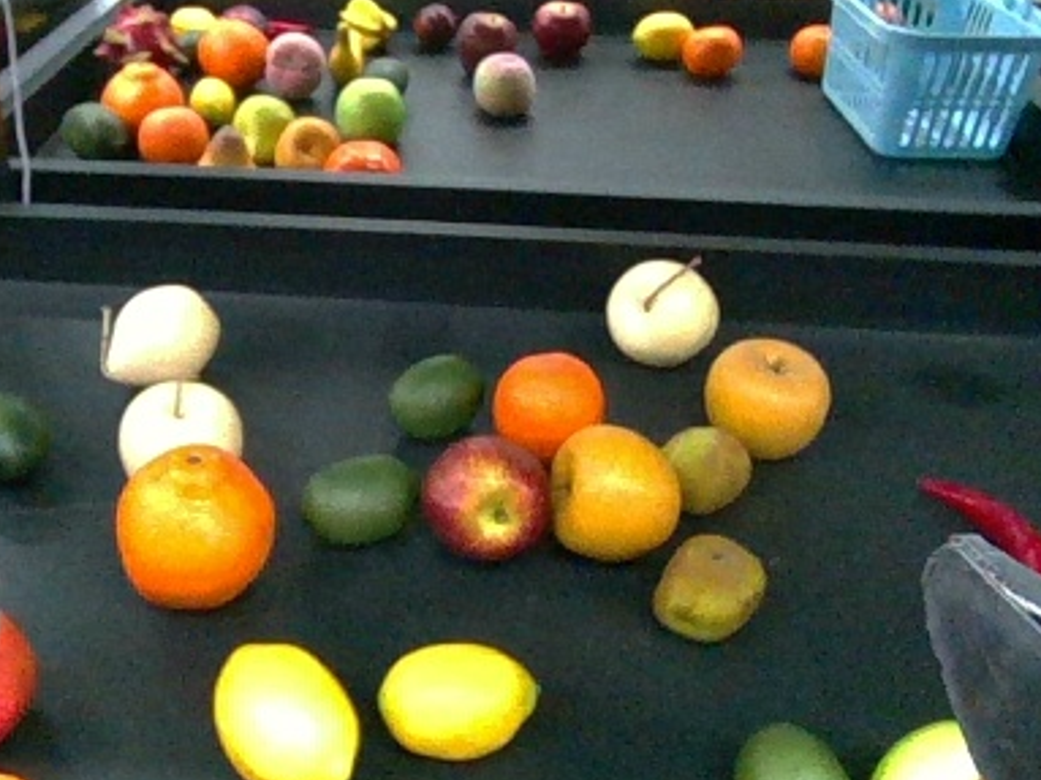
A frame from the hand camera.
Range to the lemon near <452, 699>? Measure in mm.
Around 558 mm
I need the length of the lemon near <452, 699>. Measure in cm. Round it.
Around 8 cm
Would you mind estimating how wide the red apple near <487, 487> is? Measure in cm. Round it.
Around 8 cm
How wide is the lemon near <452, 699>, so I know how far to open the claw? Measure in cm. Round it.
Around 6 cm
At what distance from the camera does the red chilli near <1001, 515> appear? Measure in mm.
Around 701 mm
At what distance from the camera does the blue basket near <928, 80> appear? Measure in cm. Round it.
Around 136 cm
